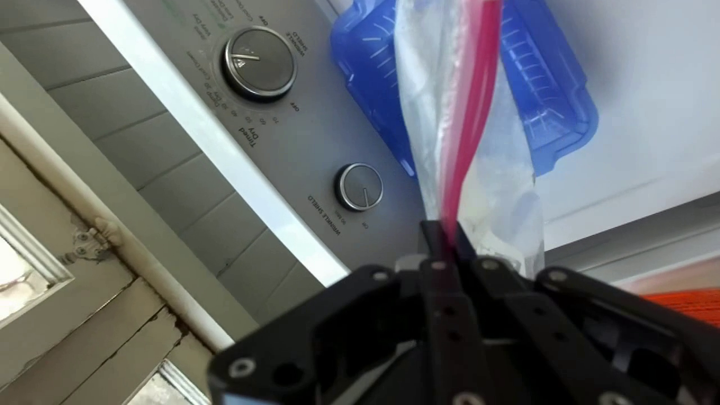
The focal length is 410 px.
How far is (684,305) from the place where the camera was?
0.466 metres

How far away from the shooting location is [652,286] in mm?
489

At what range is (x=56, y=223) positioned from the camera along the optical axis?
477mm

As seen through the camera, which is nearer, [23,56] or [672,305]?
[672,305]

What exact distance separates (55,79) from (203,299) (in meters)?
0.354

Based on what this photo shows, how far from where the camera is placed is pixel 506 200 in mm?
178

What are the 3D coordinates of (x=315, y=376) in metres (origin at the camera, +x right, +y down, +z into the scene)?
(-0.010, 0.037, 0.088)

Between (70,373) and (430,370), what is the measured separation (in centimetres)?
49.0

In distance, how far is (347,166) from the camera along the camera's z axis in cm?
42.0

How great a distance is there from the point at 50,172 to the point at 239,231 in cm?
26.8

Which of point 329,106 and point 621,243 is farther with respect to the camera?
point 621,243

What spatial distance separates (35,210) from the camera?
1.527 ft

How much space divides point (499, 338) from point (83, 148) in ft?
1.771

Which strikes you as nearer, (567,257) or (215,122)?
(215,122)

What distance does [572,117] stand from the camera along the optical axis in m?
0.394

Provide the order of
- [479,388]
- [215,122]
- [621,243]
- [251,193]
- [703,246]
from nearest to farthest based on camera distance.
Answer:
1. [479,388]
2. [215,122]
3. [251,193]
4. [703,246]
5. [621,243]

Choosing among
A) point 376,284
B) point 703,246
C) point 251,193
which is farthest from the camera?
point 703,246

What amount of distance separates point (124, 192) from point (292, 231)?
240mm

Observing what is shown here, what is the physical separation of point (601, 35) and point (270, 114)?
0.323m

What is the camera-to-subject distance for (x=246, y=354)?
0.290 feet

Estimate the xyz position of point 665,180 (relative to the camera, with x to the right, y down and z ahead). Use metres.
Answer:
(0.315, -0.024, 0.430)

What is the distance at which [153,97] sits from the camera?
2.154 feet

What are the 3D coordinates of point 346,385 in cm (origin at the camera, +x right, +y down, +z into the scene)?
(-0.4, 4.8, 10.9)
